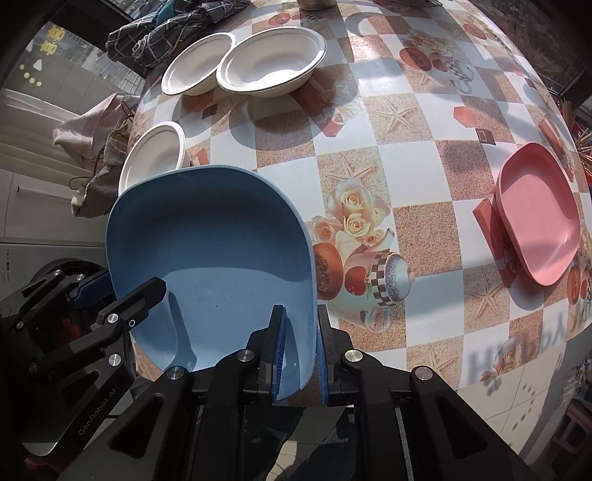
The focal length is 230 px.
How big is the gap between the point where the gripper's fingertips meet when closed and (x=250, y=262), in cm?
4.2

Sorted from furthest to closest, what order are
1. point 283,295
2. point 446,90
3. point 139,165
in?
1. point 139,165
2. point 446,90
3. point 283,295

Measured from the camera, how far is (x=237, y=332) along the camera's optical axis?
13.7 centimetres

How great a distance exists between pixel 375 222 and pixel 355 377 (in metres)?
0.166

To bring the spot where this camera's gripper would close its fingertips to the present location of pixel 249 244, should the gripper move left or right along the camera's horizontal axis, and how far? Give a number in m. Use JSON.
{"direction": "left", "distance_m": 0.029}

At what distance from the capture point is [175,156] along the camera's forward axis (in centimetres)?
25.8

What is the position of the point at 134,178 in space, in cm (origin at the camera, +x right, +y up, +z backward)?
(-23.4, 10.6, -25.5)

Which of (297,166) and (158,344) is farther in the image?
(297,166)

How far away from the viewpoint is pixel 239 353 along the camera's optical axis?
76mm

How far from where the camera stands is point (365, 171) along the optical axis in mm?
213

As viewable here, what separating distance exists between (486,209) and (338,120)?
18.9 centimetres

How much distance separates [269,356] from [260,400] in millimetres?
17

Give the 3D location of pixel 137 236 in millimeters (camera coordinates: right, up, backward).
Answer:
(-115, 11, -135)

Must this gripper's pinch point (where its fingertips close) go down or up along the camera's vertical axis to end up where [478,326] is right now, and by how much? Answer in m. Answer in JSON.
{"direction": "down", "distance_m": 0.040}

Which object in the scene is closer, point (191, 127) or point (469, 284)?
point (469, 284)

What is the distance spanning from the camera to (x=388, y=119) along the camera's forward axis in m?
0.207

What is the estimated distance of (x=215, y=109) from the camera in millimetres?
268

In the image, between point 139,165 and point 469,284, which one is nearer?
point 469,284

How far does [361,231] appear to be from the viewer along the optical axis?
0.693 feet

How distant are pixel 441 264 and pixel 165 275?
235mm

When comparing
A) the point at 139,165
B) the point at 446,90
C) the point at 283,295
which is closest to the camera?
the point at 283,295

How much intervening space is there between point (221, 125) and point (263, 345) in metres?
0.290

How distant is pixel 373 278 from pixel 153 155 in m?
0.327

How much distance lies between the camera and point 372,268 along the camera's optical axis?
206 mm

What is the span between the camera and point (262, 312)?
13.3 centimetres

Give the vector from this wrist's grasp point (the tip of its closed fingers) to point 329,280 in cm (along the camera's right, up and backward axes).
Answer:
(2.9, 0.9, -8.7)

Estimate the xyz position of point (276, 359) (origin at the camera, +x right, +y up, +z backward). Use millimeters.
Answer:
(-7, -38, -75)
